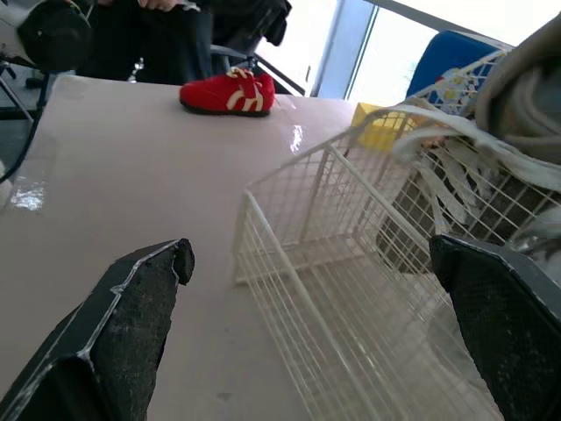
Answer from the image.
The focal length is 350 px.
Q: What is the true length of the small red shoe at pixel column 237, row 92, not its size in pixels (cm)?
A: 15.7 centimetres
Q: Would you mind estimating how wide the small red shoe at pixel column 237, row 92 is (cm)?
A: 6.8 centimetres
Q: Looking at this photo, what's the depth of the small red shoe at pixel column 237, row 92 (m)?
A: 0.575 metres
